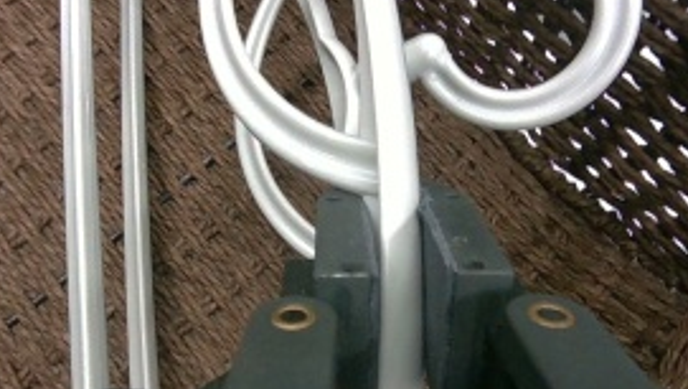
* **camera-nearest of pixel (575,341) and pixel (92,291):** Pixel (575,341).
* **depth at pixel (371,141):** 10.7 cm.
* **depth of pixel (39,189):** 22.3 cm.
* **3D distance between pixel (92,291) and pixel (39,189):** 5.0 cm.
